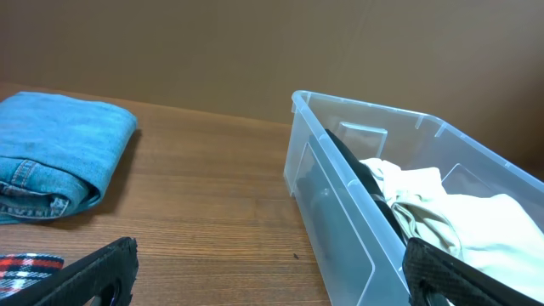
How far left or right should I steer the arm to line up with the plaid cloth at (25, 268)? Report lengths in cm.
Left by 17.2 cm
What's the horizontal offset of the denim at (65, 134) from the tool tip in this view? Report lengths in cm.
Left by 25.8 cm
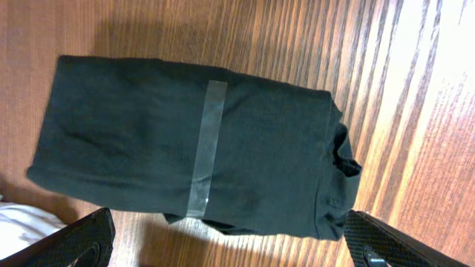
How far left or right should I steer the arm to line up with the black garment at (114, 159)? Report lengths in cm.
Left by 7.9 cm
